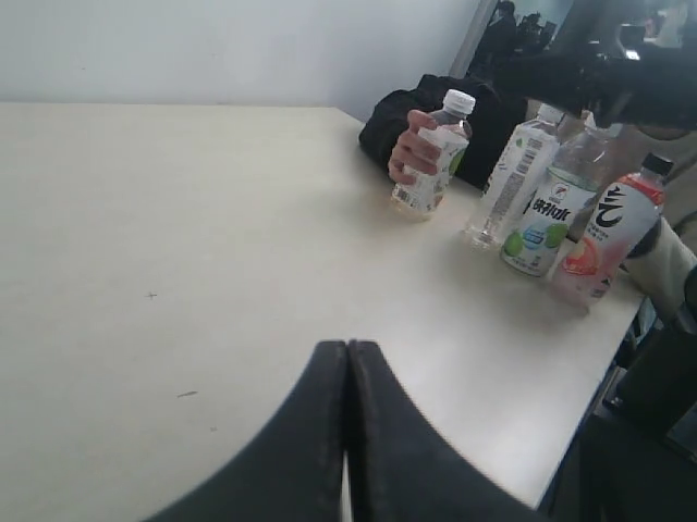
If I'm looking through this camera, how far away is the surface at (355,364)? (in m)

around 0.102 m

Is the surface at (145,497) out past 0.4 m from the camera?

no

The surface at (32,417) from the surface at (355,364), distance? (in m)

around 0.288 m

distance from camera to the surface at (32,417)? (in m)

around 0.311 m

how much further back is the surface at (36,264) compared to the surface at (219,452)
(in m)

around 0.089 m

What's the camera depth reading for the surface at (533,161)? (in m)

around 0.681 m

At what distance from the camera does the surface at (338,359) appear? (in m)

around 0.104 m

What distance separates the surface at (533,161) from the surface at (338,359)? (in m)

around 0.636 m

